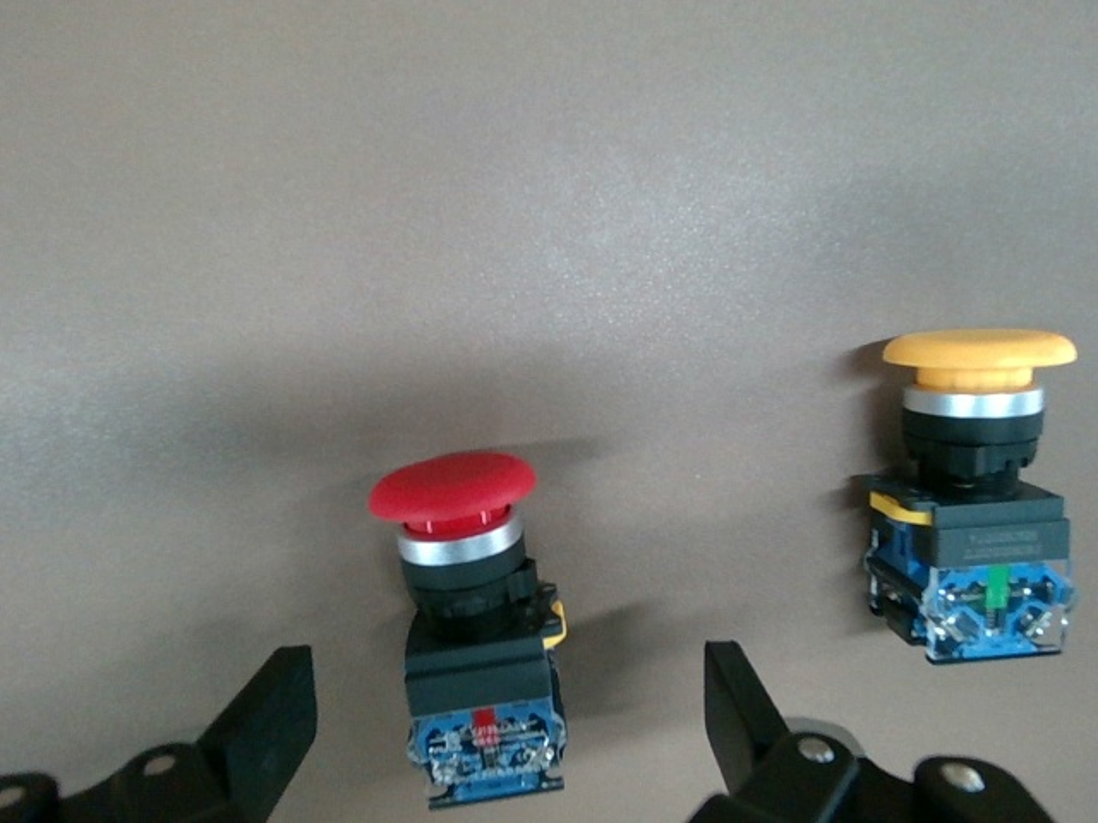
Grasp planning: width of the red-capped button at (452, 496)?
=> Probably around 1.4in.
